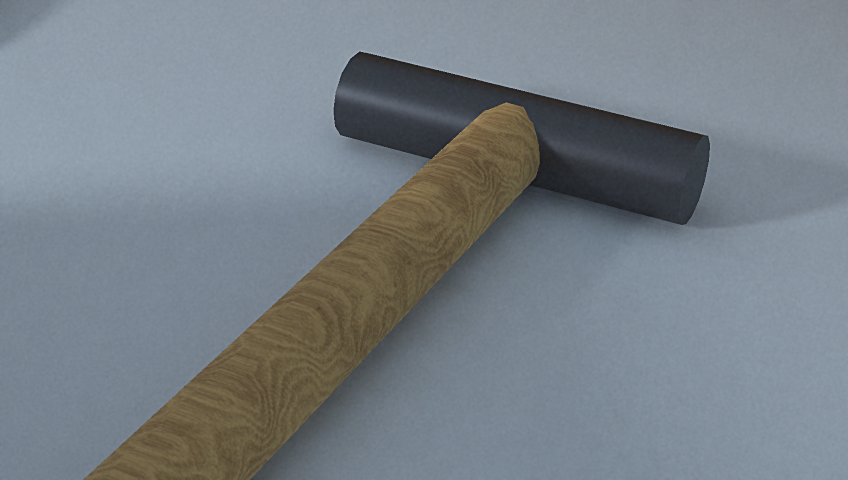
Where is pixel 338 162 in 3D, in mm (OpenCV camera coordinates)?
(-26, -23, 523)

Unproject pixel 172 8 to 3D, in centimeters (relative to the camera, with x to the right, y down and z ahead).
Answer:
(-9.0, -8.3, 62.1)

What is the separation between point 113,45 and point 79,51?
0.040 feet

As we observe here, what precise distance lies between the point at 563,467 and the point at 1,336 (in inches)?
5.69

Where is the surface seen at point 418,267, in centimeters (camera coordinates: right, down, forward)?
(-0.1, 0.7, 43.5)

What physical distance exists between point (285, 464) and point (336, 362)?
26 millimetres

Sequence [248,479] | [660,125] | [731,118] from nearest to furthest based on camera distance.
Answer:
1. [248,479]
2. [660,125]
3. [731,118]

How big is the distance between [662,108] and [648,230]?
0.084 meters

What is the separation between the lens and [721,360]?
44.0cm

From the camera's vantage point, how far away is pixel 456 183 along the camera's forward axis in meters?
0.463

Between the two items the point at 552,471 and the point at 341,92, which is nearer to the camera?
the point at 552,471

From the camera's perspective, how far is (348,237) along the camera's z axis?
43.7 cm

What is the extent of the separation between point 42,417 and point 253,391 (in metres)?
0.059

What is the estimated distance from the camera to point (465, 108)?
1.667 ft

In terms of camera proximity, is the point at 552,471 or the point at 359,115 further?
the point at 359,115

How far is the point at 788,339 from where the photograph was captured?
1.476 feet

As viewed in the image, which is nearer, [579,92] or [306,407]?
[306,407]

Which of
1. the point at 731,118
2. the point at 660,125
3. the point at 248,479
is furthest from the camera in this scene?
the point at 731,118

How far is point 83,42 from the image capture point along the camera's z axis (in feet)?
1.938

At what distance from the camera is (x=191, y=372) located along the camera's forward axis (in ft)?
1.387

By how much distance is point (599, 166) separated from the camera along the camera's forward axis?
493 millimetres

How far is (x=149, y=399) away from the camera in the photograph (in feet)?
1.352

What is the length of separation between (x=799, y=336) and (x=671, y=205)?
0.058 metres
